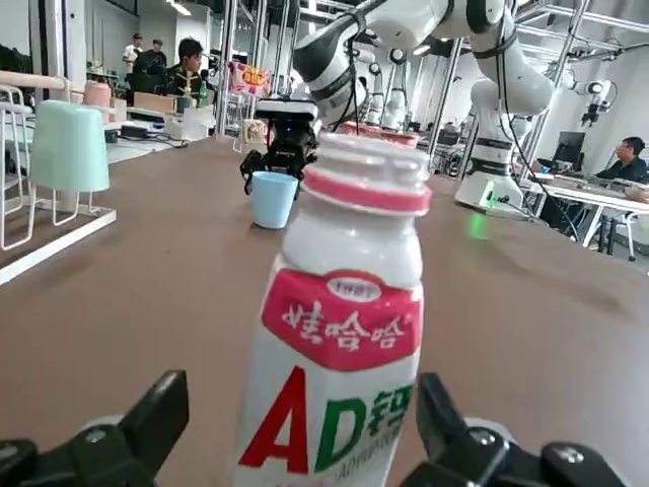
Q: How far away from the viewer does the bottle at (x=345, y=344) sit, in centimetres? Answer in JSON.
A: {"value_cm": 11.6}
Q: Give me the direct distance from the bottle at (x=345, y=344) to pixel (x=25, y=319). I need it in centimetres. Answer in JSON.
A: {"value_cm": 32.5}
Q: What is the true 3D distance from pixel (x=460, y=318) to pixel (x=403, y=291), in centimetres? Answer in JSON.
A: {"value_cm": 38.8}
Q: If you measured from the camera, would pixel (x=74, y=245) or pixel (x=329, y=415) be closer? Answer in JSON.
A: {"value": "pixel (x=329, y=415)"}
